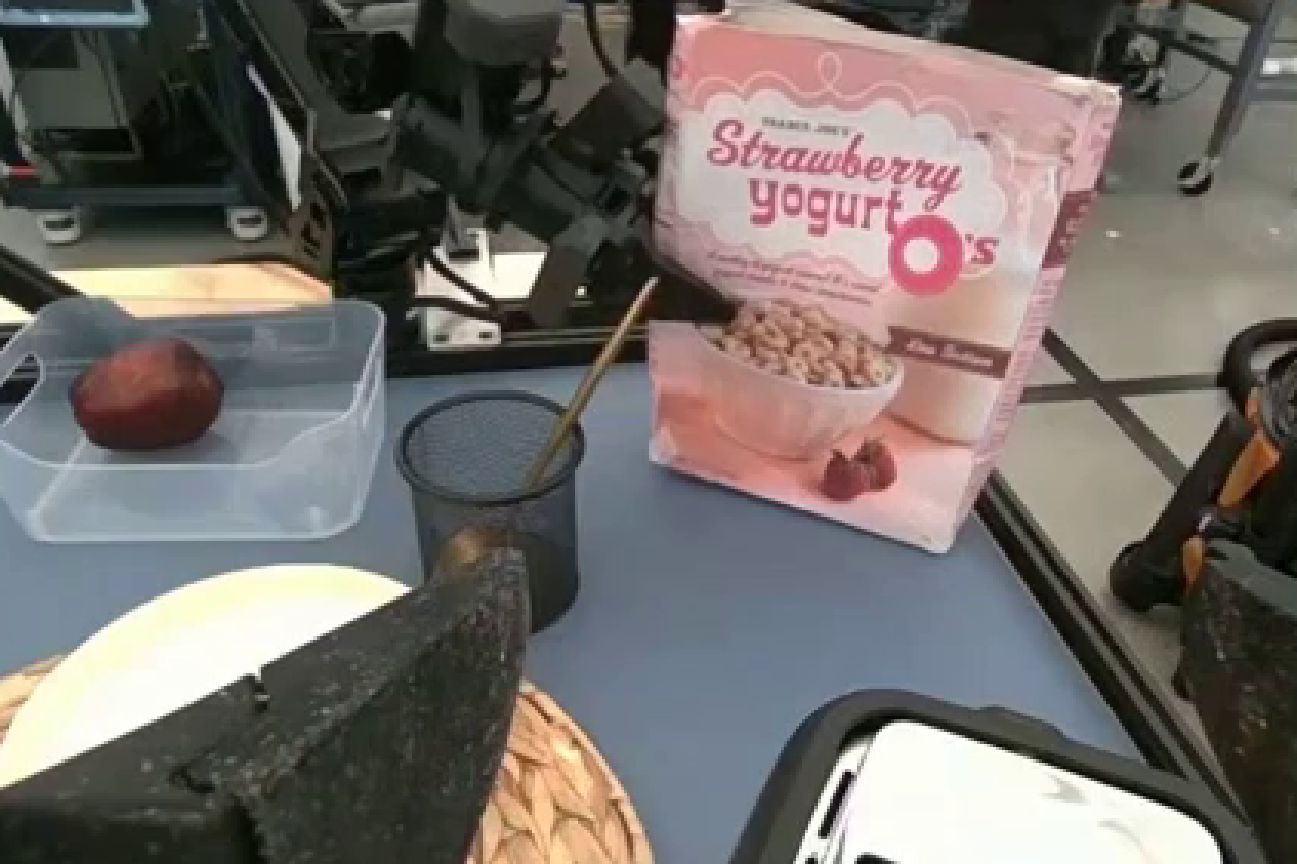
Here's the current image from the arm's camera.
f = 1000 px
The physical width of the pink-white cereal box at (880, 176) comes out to 8.1 inches.
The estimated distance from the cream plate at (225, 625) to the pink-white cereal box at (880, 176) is 14.8 inches.
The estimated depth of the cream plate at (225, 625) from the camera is 18.2 inches.
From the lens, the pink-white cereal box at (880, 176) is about 18.7 inches away.
